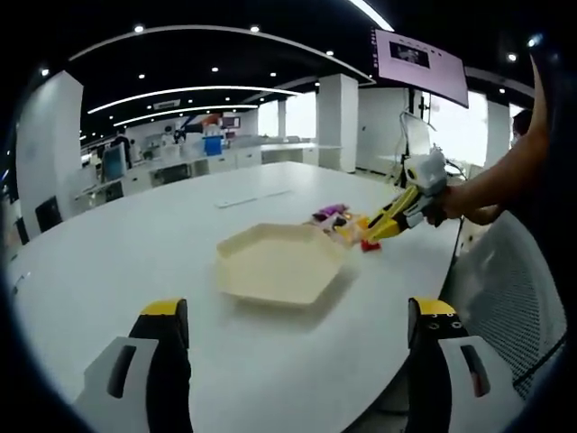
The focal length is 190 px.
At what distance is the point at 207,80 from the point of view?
12.085 feet

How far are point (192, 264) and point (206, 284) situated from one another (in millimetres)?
66

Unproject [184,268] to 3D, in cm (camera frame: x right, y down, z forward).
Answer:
(-20.4, 8.8, 29.6)

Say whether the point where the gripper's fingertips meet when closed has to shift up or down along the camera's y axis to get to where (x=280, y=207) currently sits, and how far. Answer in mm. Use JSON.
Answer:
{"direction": "up", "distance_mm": 87}

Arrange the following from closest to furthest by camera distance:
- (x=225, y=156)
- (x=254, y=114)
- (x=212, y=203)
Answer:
(x=212, y=203) → (x=225, y=156) → (x=254, y=114)

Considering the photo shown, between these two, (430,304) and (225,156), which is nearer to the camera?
(430,304)

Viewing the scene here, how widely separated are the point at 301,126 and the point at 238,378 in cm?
601.2

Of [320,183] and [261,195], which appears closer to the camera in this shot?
[261,195]

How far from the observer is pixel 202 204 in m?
0.59

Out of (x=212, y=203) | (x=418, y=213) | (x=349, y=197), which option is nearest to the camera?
(x=418, y=213)

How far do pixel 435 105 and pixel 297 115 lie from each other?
4.07 m

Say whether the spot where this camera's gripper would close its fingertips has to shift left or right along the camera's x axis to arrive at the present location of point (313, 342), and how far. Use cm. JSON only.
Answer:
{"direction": "right", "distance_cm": 2.2}

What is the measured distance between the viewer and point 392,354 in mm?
160

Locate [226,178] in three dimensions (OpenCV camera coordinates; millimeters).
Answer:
(-364, -219, 934)

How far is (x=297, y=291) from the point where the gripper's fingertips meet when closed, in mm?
143

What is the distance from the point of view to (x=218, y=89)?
455.5cm

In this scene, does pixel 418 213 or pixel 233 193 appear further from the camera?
pixel 233 193

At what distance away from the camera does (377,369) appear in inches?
5.73

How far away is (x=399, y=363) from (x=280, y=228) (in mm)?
319

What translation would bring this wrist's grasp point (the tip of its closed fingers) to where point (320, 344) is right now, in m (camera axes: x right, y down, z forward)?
(0.030, 0.092, 0.061)

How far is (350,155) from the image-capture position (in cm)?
436.0

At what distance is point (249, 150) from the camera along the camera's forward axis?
9.055 feet

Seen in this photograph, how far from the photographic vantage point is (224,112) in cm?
559.1

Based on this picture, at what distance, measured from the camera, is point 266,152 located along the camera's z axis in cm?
274.3

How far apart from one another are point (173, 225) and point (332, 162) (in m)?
4.25

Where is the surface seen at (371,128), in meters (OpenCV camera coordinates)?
(1.984, -2.412, 4.348)

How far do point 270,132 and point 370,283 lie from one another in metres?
6.29
